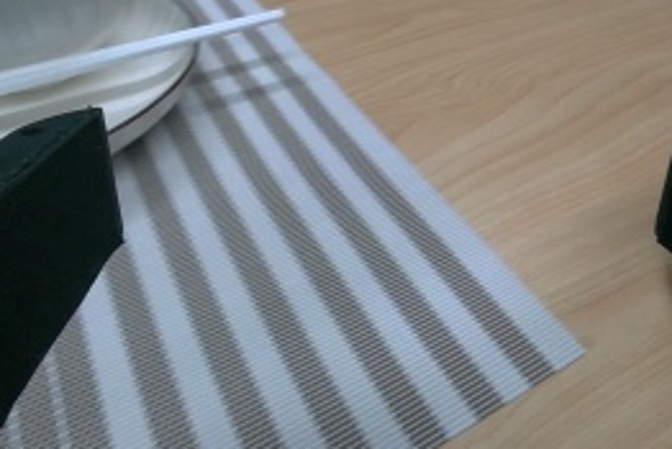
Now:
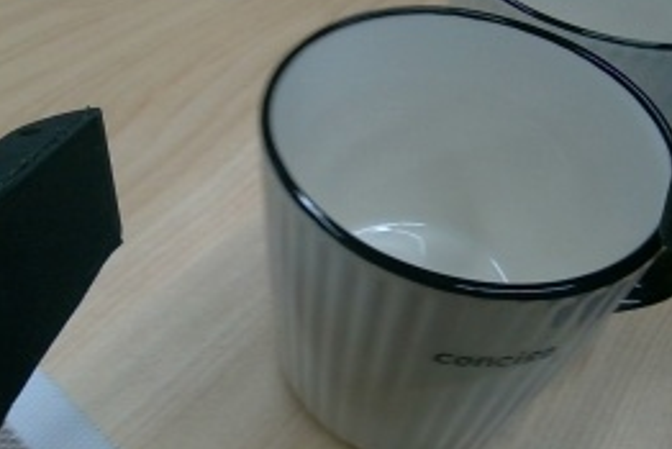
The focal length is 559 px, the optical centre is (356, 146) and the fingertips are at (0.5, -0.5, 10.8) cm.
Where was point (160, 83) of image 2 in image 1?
[541, 75]
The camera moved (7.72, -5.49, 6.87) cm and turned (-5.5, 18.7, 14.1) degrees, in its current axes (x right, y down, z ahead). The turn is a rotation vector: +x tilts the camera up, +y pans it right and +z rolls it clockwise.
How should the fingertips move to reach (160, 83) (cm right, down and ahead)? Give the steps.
Same point in image 1: (541, 75)
Lens distortion: small
Without the rotation = (541, 75) rotated by (5.5, -18.7, -14.1) degrees = (327, 4)
Shift in x = 327 - 160 = 167 px
Pixels from centre = 327 - 356 = -29 px
Depth = (focal length * move right - pixels from centre * move ahead) / shift = (559 * 7.72 - (-29) * 6.87) / 167 = (4315.48 - (-199.23)) / 167 = 4514.71 / 167 = 27.0 cm
Right of the camera = (x - centre x) * depth / focal length = (160 - 356) * 27.0 / 559 = -9.5 cm
Down from the camera = (y - centre y) * depth / focal length = (83 - 146) * 27.0 / 559 = -3.0 cm
From the fingertips = (right, down, depth) - fingertips = (-9.5, -3.0, 27.0) - (0.5, -0.5, 10.8) = (-10.0, -2.5, 16.2) cm
Would the fingertips close on that exact spot? no
